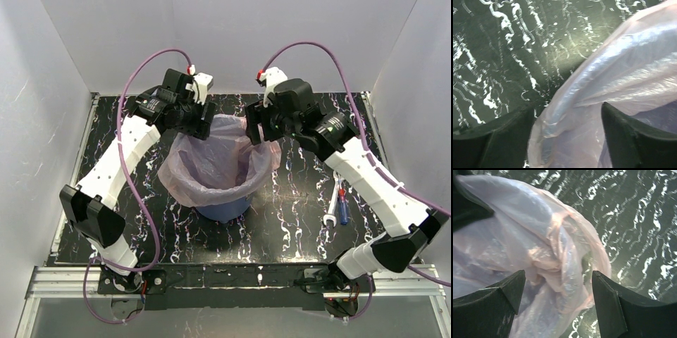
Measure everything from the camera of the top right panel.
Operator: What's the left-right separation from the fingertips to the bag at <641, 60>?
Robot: 59 mm right.
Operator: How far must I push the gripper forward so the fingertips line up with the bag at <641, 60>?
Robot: 10 mm.
